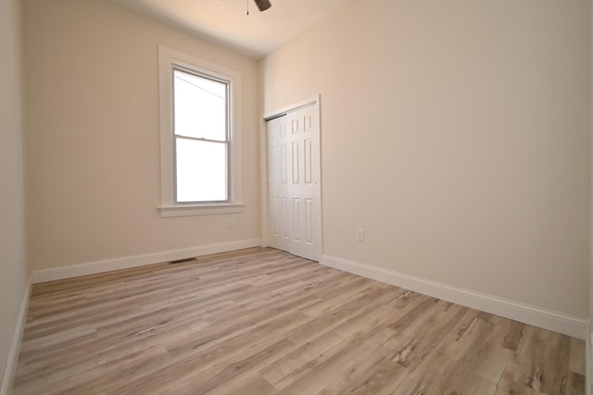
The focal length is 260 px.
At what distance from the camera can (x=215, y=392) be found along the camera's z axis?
45.8 inches

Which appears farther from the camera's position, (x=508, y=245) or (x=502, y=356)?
(x=508, y=245)

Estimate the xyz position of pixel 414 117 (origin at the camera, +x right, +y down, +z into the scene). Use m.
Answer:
(1.06, -0.72, 2.34)

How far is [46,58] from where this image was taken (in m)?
2.59

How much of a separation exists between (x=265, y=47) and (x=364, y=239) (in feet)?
10.1

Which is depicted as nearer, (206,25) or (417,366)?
(417,366)

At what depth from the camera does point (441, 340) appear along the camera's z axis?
5.11 feet

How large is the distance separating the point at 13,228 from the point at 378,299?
8.32 feet

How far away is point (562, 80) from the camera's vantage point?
1.64 metres

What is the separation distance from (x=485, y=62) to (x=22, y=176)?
12.2 ft

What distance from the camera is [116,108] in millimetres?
2977

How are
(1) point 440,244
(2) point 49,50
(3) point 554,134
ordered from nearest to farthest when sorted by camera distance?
(3) point 554,134 < (1) point 440,244 < (2) point 49,50

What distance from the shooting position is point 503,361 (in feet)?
4.51

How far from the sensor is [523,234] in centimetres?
180

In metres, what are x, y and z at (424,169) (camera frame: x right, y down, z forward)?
(1.12, -0.24, 2.29)

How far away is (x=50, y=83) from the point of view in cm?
261

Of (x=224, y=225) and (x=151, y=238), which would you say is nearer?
(x=151, y=238)

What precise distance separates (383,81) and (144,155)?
2.84m

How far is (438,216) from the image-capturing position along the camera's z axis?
2.21 m

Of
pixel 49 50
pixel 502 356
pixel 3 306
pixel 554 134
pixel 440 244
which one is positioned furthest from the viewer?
pixel 49 50

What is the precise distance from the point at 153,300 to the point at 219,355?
3.52 feet

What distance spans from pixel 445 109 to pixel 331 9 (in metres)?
1.88

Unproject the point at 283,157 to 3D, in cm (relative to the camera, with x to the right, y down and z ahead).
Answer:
(-18, -58, 382)
